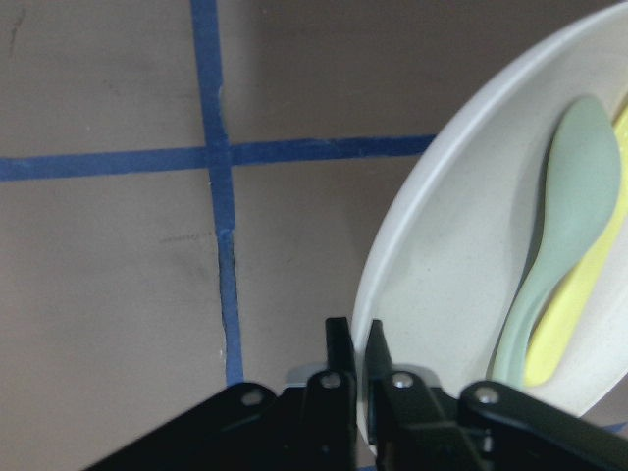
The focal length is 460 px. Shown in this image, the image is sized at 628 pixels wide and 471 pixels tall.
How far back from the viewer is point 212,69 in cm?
18.9

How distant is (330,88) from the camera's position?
0.20 meters

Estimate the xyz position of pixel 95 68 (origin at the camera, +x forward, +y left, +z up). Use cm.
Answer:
(18.1, 8.9, 6.6)

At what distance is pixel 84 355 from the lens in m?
0.24

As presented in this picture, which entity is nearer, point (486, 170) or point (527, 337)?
point (486, 170)

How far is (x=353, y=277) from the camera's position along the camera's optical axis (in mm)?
249

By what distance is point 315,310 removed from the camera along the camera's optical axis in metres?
0.26

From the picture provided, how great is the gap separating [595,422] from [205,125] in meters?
0.36

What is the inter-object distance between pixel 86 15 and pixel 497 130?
0.509ft

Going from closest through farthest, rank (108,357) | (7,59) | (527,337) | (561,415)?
(561,415) < (7,59) < (527,337) < (108,357)

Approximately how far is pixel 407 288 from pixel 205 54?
0.12 m

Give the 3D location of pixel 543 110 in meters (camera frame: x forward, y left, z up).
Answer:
(0.150, -0.072, 0.040)

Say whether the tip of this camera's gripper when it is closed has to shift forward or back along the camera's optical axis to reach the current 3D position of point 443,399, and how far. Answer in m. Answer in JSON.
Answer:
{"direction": "back", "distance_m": 0.054}

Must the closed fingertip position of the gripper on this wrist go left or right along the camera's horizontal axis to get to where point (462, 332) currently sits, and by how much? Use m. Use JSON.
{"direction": "right", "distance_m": 0.046}

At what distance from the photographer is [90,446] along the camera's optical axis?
269 mm

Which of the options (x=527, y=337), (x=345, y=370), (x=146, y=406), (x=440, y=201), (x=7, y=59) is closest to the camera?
(x=345, y=370)

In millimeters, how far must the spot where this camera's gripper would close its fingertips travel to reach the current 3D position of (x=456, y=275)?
48

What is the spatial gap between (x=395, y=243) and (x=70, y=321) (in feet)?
0.60

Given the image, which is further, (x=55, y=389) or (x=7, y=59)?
(x=55, y=389)

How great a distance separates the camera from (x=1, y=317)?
8.70 inches

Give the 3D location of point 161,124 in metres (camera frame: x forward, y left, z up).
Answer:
(0.195, 0.068, 0.047)

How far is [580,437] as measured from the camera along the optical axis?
9.0 centimetres

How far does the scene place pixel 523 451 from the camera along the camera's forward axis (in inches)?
3.80

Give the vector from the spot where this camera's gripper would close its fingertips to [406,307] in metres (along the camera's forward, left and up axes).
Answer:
(0.011, -0.020, 0.011)

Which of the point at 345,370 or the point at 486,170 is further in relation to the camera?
the point at 486,170

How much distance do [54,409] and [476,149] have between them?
0.26 m

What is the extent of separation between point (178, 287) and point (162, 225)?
0.117ft
